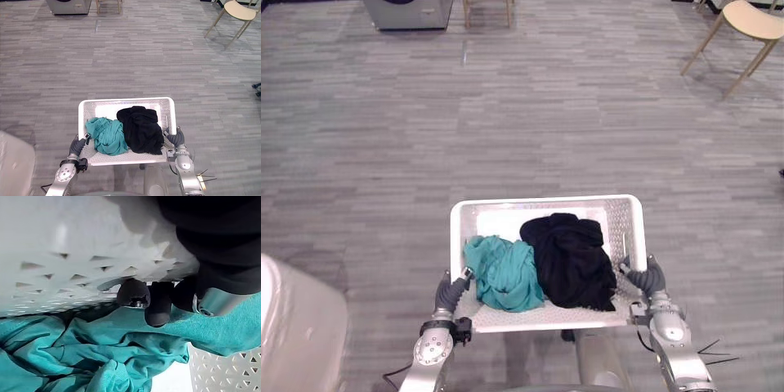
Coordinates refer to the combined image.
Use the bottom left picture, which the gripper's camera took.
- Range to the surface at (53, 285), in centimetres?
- About 8.7cm.
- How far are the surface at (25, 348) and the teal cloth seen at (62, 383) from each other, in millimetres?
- Around 37mm, point to point.
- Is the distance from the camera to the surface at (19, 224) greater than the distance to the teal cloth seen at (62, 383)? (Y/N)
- N
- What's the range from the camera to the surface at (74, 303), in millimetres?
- I'd estimate 138mm.
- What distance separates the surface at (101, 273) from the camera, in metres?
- 0.081m.
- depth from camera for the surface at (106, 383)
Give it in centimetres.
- I'd estimate 13.6cm.
